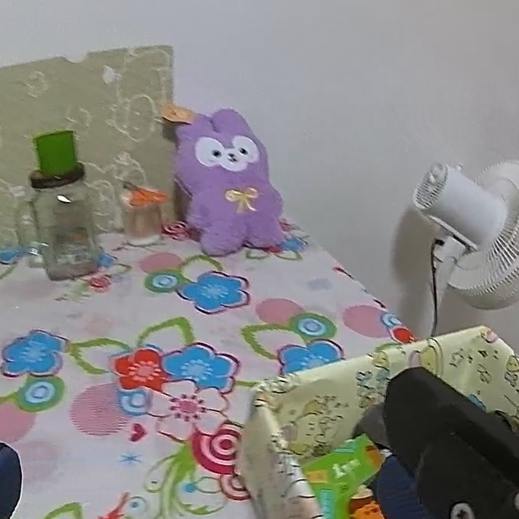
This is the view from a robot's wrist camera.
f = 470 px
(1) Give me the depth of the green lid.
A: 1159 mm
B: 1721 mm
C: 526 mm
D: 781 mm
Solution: C
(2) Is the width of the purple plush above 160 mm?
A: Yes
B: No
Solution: B
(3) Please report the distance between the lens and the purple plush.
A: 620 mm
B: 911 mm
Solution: A
